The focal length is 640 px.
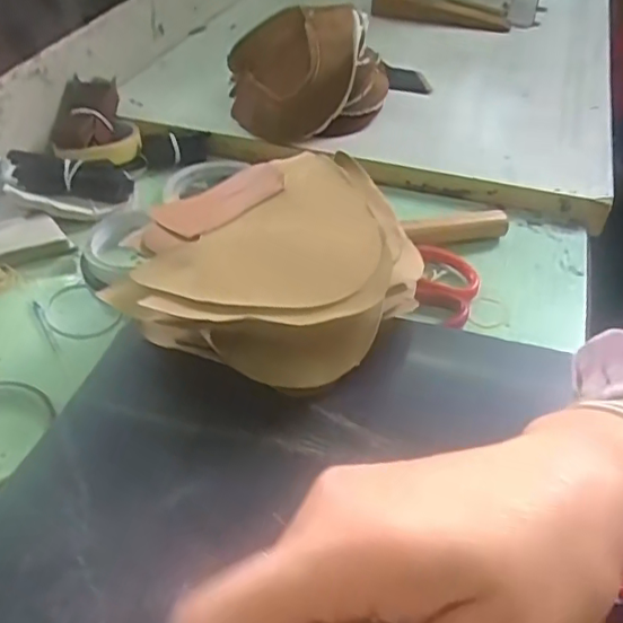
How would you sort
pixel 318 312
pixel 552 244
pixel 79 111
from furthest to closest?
pixel 79 111 → pixel 552 244 → pixel 318 312

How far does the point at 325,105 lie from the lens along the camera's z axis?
1.842ft

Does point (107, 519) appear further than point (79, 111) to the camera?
No

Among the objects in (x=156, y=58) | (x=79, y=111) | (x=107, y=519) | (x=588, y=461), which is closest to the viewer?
(x=588, y=461)

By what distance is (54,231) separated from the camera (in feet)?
1.724

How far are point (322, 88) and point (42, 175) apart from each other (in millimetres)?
258

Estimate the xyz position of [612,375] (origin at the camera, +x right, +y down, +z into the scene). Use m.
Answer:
(0.114, 0.024, 0.245)

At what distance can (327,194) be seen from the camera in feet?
1.477

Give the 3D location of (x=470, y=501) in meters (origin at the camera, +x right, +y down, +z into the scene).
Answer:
(0.041, 0.050, 0.168)

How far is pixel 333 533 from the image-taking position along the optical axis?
0.156m

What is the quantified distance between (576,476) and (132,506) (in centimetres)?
23.6

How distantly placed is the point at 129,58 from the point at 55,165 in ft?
0.642

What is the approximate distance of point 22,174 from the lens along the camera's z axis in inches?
22.47

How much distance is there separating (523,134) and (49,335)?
0.567 m

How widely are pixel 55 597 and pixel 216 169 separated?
410 mm

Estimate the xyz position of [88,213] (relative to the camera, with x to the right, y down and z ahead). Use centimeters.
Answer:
(-19.3, -8.5, 55.6)

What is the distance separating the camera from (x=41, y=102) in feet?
1.990

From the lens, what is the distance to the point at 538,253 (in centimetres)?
54.1

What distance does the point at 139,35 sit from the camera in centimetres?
71.5

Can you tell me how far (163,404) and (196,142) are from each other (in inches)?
13.04

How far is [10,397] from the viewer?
16.45 inches

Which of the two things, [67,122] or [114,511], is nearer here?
[114,511]

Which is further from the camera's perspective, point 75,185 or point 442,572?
point 75,185
